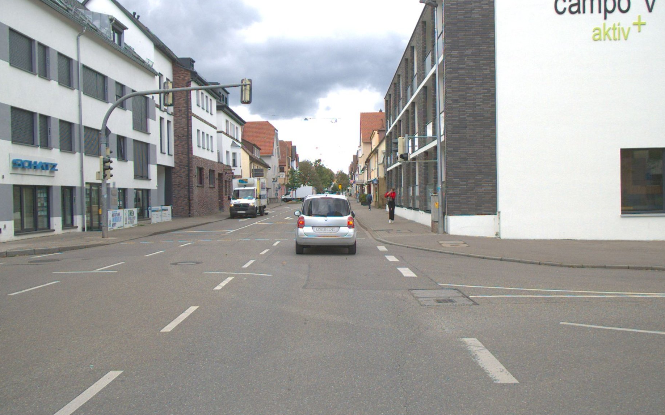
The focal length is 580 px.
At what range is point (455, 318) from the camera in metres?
7.31

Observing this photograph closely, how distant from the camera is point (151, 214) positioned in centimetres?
3345

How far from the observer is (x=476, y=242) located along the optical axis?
60.8ft

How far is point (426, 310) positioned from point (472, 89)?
48.3ft

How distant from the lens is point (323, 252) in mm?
16145

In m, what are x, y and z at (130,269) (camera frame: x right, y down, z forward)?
(-4.36, 1.29, 12.66)

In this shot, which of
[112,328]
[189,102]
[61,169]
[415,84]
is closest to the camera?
[112,328]

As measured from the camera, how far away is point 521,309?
7837mm

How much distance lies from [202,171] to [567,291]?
39.9 metres

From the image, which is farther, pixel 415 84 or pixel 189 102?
pixel 189 102

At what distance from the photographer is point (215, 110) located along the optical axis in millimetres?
51381

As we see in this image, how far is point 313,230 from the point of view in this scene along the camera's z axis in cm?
1498

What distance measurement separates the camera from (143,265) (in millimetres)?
13490

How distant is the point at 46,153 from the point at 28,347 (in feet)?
66.6

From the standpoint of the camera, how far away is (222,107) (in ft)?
178

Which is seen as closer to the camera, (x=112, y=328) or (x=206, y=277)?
(x=112, y=328)

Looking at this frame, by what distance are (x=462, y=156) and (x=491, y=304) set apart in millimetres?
13233

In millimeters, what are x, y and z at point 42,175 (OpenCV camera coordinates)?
(-11636, -1240, 23510)

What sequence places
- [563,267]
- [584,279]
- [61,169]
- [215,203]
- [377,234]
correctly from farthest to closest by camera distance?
[215,203] → [61,169] → [377,234] → [563,267] → [584,279]

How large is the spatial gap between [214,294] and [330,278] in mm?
2511

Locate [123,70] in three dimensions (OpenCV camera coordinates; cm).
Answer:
(-1165, -732, 3267)

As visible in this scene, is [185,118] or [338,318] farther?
[185,118]

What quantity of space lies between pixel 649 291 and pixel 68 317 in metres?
8.66
